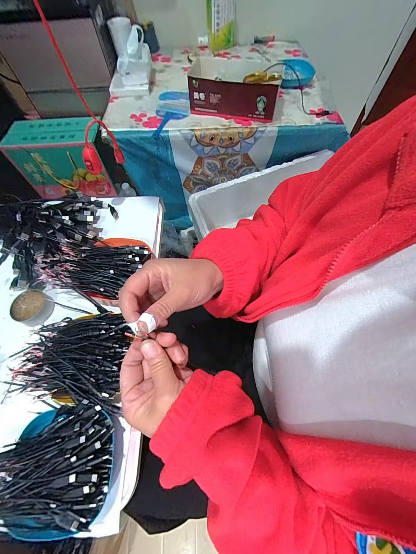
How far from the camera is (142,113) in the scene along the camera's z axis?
698mm

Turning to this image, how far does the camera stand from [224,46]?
890 mm

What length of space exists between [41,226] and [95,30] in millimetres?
614

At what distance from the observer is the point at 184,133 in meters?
0.660

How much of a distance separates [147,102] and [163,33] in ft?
1.079

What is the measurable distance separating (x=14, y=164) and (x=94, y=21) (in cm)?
51.8

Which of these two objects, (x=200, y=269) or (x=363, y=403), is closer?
(x=363, y=403)

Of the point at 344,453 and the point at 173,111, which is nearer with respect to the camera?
the point at 344,453

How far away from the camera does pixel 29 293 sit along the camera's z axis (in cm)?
43.4

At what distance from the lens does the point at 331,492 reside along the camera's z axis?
0.193 m

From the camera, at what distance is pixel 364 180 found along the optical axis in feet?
0.691

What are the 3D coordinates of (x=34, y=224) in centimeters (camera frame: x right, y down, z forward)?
(-34.2, -10.4, 45.1)

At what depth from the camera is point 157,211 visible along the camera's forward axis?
55.6 cm

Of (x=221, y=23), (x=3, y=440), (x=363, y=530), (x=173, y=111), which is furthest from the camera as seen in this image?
(x=221, y=23)

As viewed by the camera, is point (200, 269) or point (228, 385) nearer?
point (228, 385)

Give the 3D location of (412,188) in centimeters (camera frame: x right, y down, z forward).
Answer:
(14.1, -6.1, 15.8)

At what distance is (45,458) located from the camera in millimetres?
296

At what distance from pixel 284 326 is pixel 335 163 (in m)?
0.193

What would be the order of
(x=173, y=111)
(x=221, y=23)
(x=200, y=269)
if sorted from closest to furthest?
(x=200, y=269) → (x=173, y=111) → (x=221, y=23)

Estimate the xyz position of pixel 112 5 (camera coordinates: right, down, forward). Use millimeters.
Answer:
(-298, -851, 716)

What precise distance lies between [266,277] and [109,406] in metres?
0.295

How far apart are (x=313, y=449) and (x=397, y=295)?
0.148 metres

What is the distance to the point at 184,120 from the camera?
68.9 centimetres
